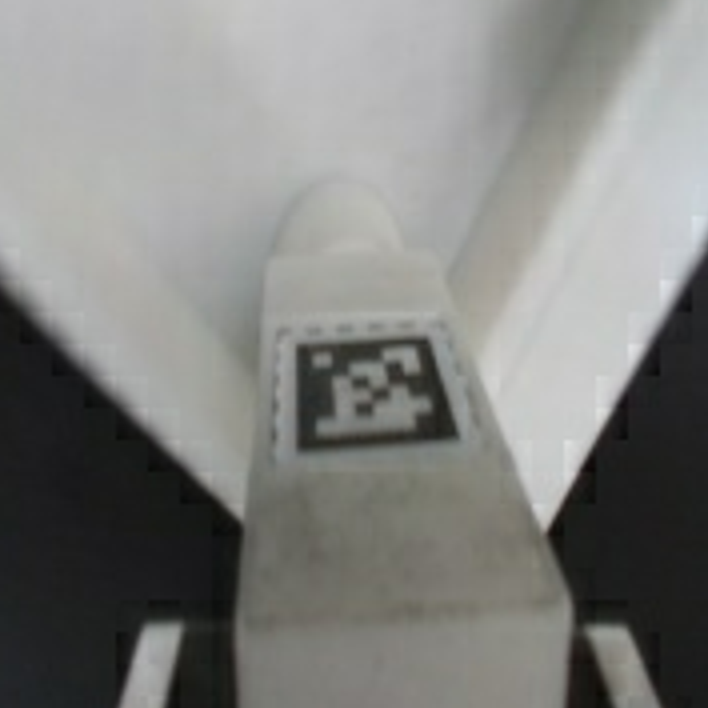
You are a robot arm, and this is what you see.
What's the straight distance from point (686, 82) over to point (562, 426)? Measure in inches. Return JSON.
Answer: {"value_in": 1.7}
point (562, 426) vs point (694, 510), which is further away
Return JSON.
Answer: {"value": "point (694, 510)"}
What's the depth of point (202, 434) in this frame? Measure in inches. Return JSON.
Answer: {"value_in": 4.8}
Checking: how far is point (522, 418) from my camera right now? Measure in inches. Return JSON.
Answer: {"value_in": 5.1}
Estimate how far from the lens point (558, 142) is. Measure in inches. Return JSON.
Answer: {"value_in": 5.0}
